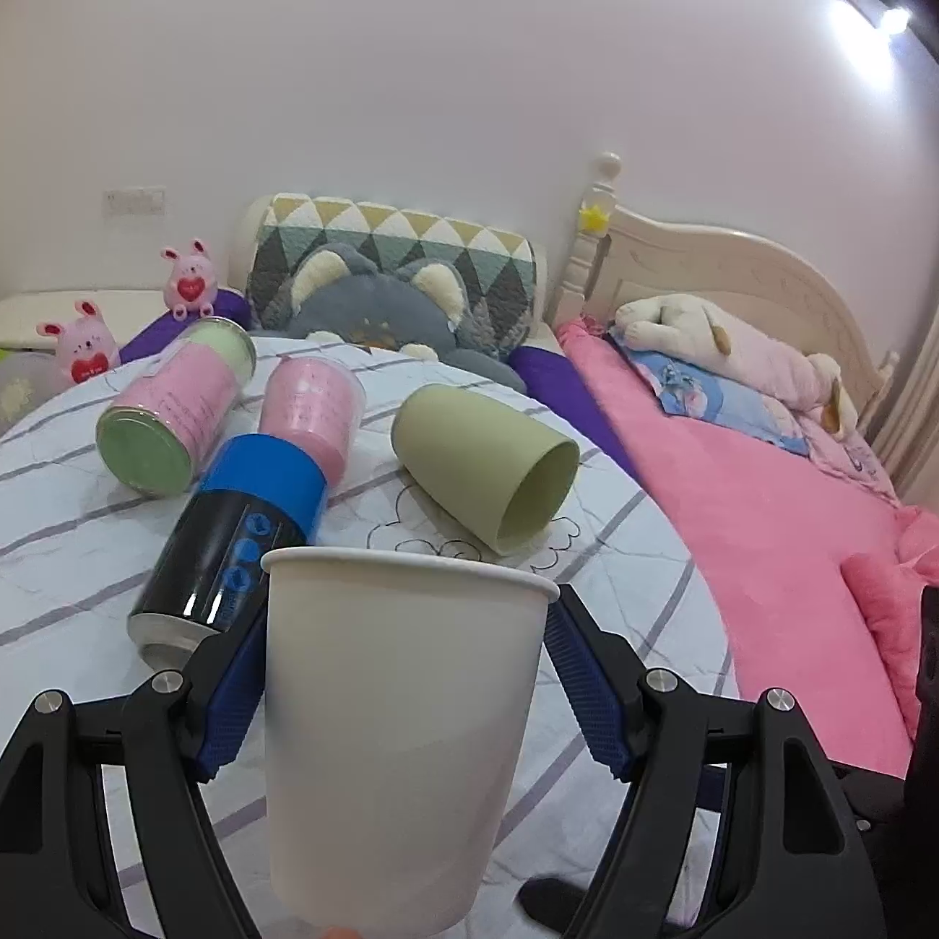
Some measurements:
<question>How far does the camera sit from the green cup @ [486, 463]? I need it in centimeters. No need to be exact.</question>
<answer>23</answer>
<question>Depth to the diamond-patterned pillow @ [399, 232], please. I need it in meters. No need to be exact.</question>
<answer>0.92</answer>
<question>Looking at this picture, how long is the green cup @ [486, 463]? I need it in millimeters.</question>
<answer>121</answer>
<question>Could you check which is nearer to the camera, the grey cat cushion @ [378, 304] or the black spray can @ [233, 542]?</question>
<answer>black spray can</answer>
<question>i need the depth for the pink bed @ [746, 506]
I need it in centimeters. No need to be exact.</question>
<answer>63</answer>
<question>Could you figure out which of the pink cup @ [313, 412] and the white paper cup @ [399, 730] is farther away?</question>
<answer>pink cup</answer>
